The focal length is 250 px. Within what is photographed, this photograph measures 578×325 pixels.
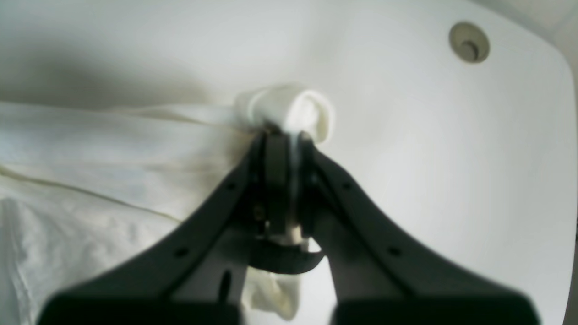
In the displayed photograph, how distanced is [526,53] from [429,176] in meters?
0.294

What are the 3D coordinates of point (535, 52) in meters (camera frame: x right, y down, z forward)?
(0.404, -0.180, 0.402)

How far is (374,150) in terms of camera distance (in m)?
0.310

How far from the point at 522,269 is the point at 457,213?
11.2 centimetres

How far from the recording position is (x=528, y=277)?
314 millimetres

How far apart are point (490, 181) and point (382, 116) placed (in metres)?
0.174

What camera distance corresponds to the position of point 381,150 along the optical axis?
0.312 m

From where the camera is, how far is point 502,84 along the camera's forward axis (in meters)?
0.374

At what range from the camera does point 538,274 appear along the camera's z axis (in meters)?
0.317

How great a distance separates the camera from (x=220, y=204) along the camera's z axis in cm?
7.6

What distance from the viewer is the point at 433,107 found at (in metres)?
0.340

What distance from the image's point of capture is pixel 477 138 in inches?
13.56

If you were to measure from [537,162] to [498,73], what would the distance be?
144mm

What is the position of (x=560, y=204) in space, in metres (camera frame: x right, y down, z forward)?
(0.387, 0.060, 0.349)

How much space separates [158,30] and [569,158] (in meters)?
0.597

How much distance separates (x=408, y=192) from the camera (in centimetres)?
30.7

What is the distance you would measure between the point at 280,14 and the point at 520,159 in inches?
15.33

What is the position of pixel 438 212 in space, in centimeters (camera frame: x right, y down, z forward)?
(18.4, 6.2, 30.8)
